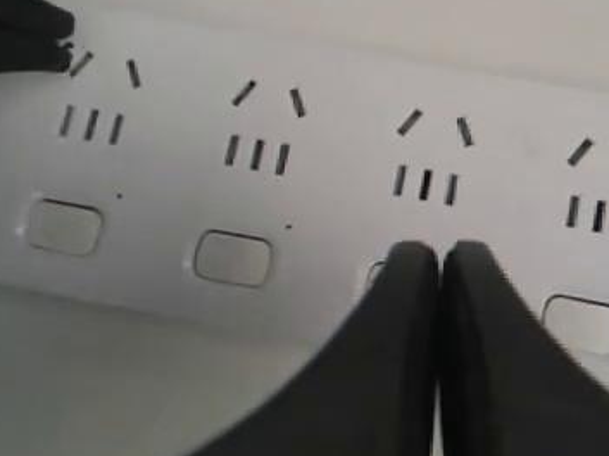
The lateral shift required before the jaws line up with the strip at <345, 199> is two centimetres left.
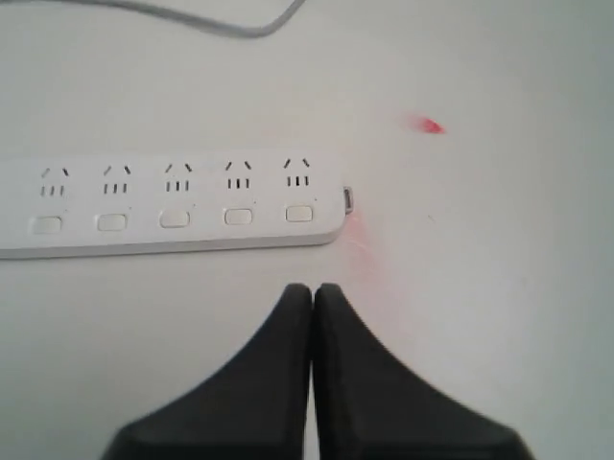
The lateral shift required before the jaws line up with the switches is nine centimetres left.
